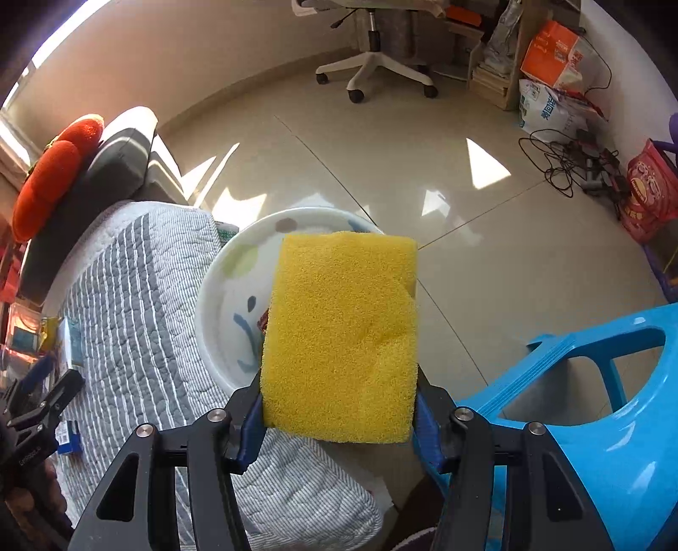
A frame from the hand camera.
The distance from the camera to point (420, 100) is 80 cm.
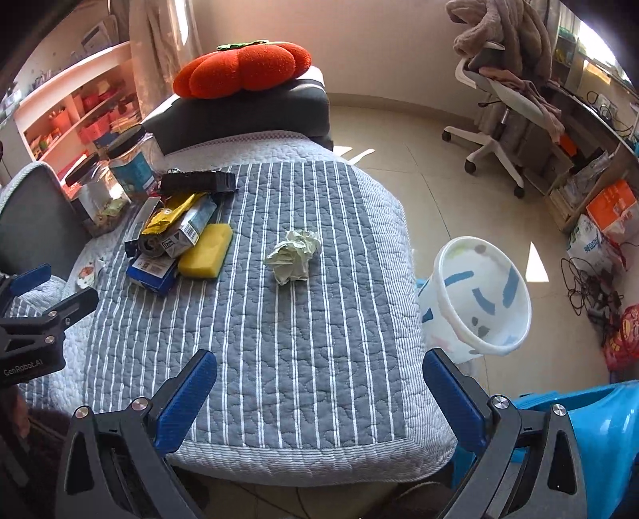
The distance from the camera to point (209, 175) is 31 cm.
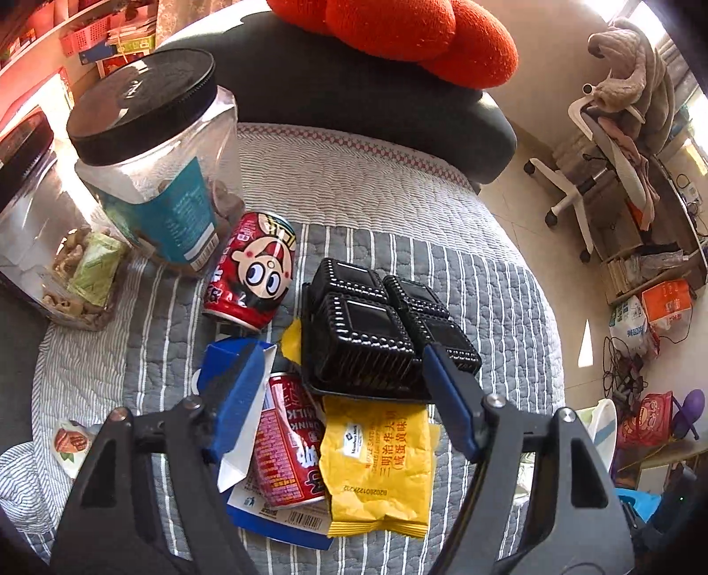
The distance from the camera to point (332, 266) is 17 cm.
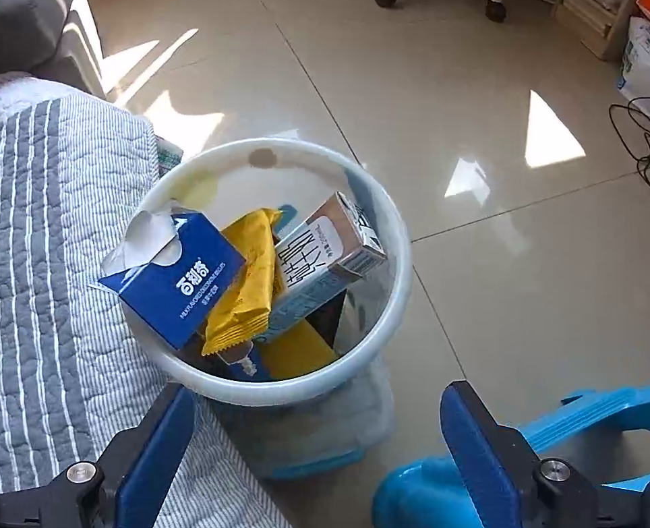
The distance from the camera to point (452, 75) is 82 cm.
